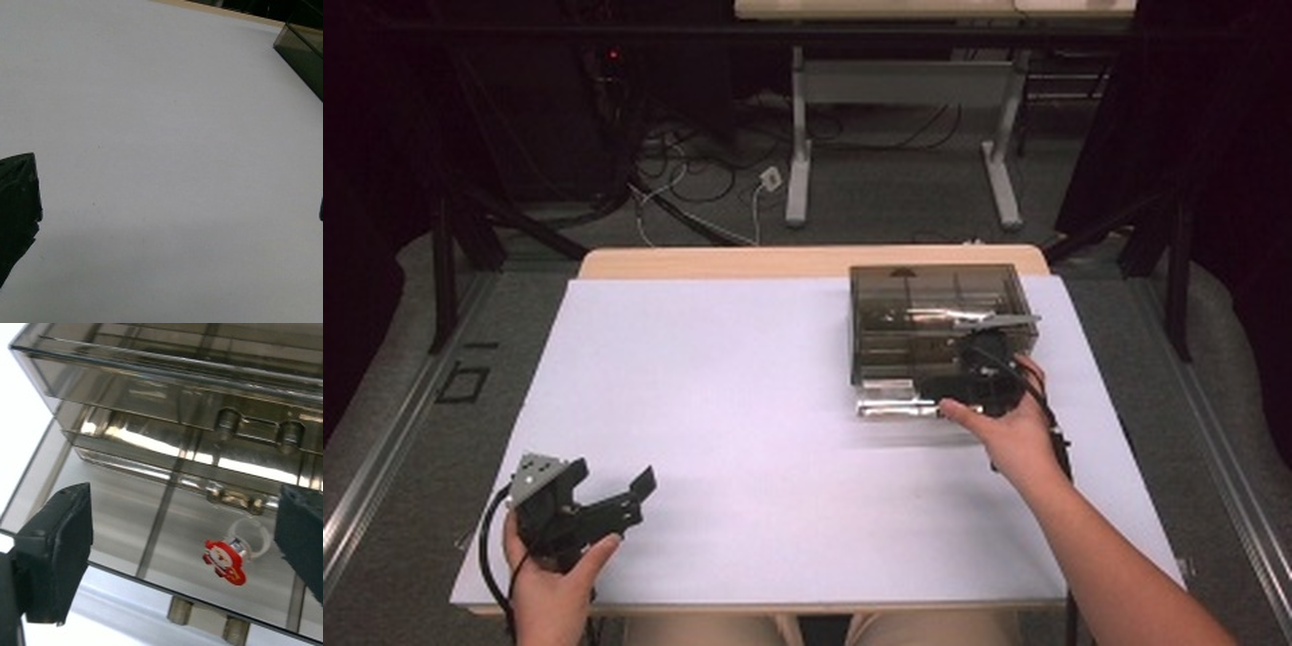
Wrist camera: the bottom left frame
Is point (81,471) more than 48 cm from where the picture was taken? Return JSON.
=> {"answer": false}
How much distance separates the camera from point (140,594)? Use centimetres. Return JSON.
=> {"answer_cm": 17.8}
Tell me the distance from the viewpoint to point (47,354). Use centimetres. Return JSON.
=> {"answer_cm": 13.0}
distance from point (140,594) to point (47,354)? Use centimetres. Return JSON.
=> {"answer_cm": 13.9}
